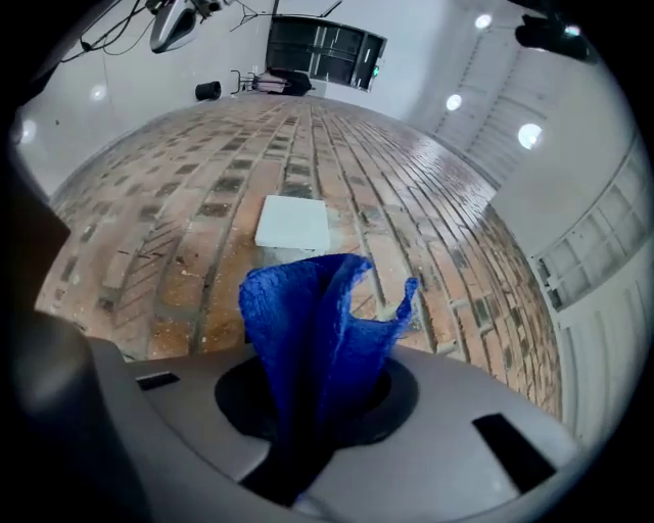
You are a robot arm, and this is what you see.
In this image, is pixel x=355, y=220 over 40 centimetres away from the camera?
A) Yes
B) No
B

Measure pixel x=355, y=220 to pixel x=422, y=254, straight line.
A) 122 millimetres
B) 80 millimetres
A

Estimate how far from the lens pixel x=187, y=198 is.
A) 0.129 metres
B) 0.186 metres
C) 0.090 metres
B

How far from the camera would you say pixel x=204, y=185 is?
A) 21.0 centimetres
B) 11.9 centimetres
A

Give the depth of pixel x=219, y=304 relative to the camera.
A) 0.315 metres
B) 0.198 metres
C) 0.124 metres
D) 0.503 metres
C

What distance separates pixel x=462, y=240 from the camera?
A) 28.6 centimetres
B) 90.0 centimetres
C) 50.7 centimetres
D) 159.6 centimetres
A

